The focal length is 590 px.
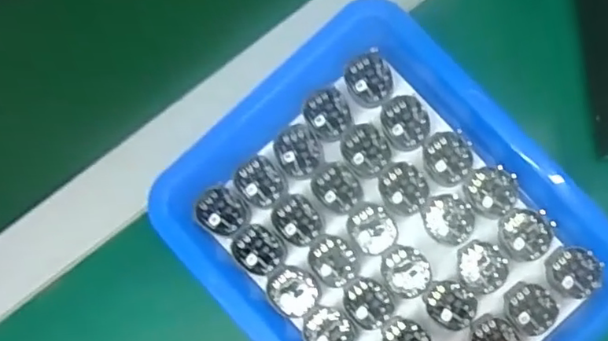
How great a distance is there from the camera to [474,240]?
0.300m

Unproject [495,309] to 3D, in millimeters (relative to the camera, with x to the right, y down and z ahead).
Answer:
(102, 74, 296)

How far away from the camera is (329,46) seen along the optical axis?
333mm

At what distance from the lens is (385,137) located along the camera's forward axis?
0.322 m

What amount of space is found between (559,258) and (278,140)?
0.163m

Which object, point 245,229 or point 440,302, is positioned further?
point 245,229

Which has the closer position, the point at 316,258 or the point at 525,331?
the point at 525,331

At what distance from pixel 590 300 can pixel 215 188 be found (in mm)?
210

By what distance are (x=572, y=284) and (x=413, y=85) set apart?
14.0 cm

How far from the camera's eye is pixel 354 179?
0.320 meters

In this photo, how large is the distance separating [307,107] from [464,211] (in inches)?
4.03

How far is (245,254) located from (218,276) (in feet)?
0.058

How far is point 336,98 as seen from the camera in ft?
1.090

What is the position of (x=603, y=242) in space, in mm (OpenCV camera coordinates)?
(152, 35, 277)

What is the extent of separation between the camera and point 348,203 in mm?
318

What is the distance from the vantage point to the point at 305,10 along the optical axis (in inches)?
14.42

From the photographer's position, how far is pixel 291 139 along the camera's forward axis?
33.2 cm

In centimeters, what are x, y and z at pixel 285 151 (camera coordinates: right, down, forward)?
(-0.8, -1.0, 33.0)

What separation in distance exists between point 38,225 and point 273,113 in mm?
164

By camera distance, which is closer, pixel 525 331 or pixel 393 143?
pixel 525 331

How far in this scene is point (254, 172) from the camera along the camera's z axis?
332 mm
